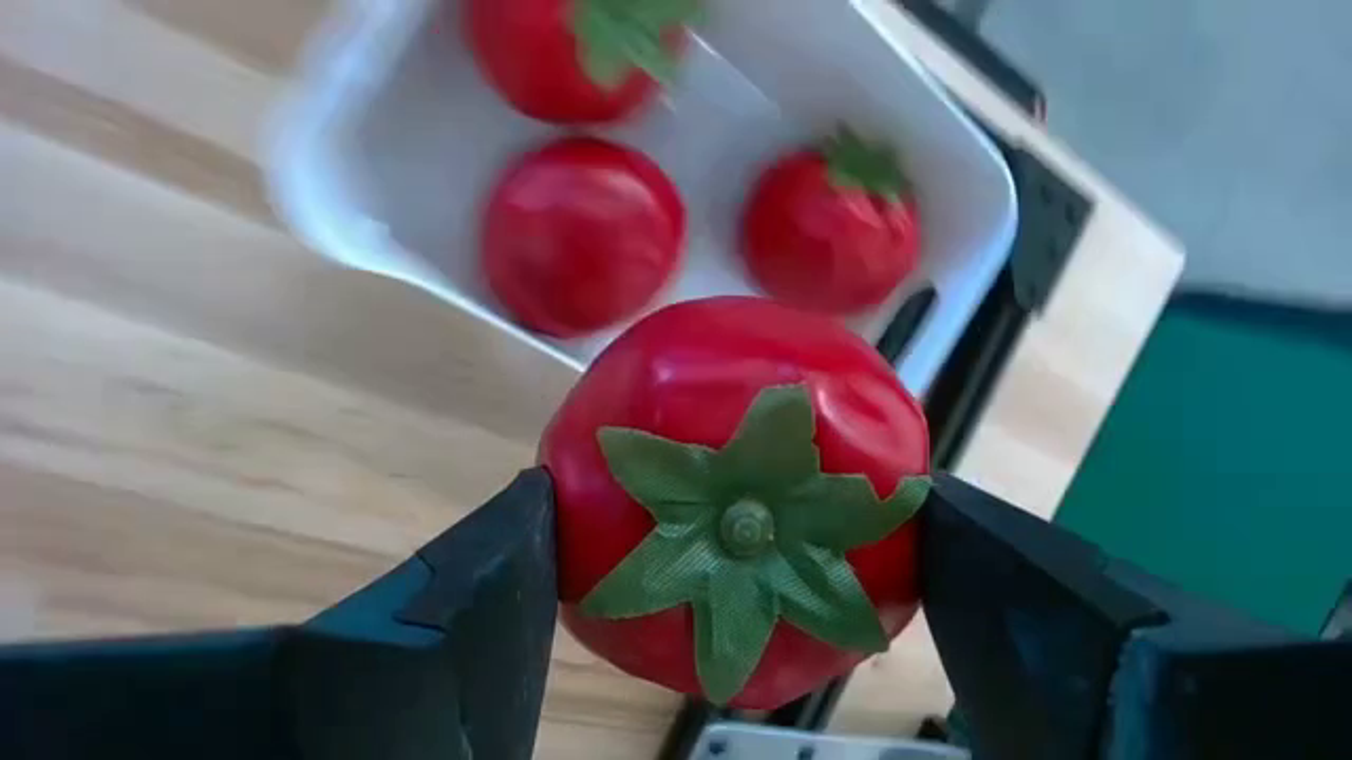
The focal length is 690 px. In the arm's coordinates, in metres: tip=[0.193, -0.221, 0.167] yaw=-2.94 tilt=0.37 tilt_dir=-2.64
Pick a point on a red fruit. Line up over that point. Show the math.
Red fruit: pixel (736, 507)
Where the gripper would land: (754, 498)
Error right in the image: about -0.010 m
Error up in the image: about 0.007 m
Image right, in the arm's axes = (cos(yaw), sin(yaw)) = (cos(-2.94), sin(-2.94)) = (-0.980, -0.200)
Image up, in the arm's axes = (-sin(yaw), cos(yaw)) = (0.200, -0.980)
Move = error right * image right + error up * image up = -0.010 * (-0.980, -0.200) + 0.007 * (0.200, -0.980) = (0.011, -0.005) m
Target = tip + move = (0.193, -0.221) + (0.011, -0.005) = (0.204, -0.226) m
Distance to move = sqrt(0.011^2 + (-0.005)^2) = 0.012 m
Lined up before the move (within 0.02 m)? 0.012 < 0.02, so yes
